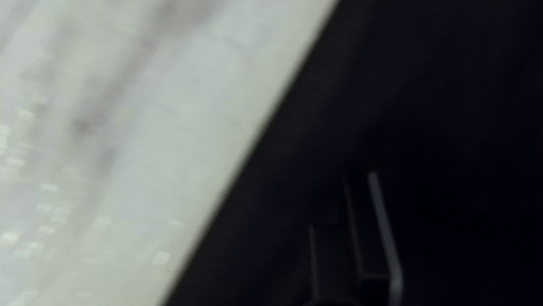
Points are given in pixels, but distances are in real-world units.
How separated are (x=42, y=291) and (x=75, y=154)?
3.6cm

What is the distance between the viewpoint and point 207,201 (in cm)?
16.9

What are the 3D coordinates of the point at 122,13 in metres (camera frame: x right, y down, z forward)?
(-0.033, -0.030, 0.150)

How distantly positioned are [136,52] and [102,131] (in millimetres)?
20

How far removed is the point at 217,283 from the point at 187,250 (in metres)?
0.011

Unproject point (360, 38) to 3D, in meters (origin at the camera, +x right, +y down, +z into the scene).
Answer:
(0.021, -0.027, 0.161)

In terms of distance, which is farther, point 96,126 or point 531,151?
point 531,151

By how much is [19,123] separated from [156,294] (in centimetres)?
5.5

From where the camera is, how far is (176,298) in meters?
0.172

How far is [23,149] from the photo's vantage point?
0.503 feet

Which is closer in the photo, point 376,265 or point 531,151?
point 376,265

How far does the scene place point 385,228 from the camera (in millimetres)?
123

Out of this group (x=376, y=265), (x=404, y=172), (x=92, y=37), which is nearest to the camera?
(x=376, y=265)

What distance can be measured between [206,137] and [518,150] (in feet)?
0.269

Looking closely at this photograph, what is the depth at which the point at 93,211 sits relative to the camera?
0.162 metres

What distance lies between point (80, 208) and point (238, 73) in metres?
0.050

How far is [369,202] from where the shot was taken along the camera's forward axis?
0.127m

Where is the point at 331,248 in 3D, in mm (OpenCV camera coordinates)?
(11, 18, 126)

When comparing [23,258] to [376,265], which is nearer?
[376,265]

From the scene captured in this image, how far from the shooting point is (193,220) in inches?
6.68

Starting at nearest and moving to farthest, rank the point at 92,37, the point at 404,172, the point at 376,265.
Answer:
1. the point at 376,265
2. the point at 92,37
3. the point at 404,172

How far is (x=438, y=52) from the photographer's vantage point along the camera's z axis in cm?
16.4

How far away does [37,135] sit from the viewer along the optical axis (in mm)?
153
